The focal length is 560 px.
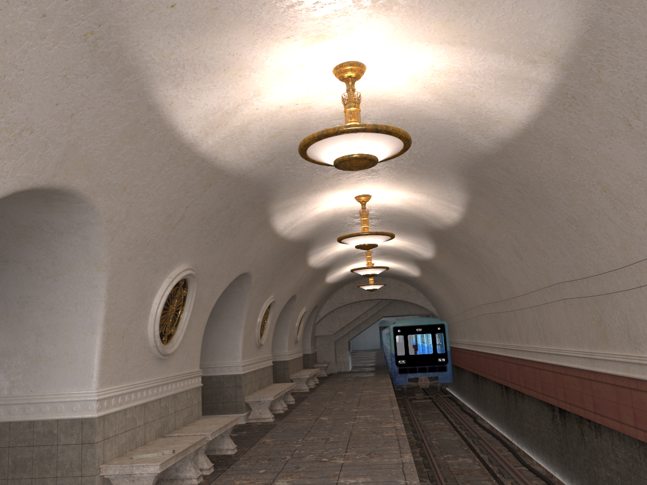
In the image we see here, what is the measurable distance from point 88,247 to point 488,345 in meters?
11.3

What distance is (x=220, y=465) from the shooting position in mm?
7498

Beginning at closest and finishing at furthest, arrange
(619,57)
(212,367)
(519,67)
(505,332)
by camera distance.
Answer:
(619,57)
(519,67)
(212,367)
(505,332)

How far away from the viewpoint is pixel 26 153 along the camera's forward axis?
3700mm

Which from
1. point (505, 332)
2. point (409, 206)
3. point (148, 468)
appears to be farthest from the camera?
point (505, 332)

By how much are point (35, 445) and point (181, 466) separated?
1.76 metres

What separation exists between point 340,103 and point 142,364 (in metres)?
3.78

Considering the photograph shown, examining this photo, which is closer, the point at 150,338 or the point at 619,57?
the point at 619,57

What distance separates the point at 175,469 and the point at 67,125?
4470 millimetres

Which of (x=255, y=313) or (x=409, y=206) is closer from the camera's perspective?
(x=409, y=206)

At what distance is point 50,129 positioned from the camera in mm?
3748

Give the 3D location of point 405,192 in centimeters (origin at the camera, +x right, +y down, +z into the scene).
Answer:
(138, -84, 947)

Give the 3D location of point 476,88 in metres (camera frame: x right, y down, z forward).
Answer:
(1.41, -1.42, 5.17)

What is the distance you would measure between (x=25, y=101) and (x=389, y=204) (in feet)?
25.2

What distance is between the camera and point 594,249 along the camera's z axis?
6.33 metres

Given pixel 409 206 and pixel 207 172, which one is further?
pixel 409 206

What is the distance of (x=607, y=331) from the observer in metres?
6.77

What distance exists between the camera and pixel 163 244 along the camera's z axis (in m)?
6.34

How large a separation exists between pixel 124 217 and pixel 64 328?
136cm

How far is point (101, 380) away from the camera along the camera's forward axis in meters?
5.63

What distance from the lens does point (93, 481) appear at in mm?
5380

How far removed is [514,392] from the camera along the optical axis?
12285mm

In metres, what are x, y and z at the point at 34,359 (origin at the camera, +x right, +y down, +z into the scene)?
(-2.90, 1.17, 5.63)
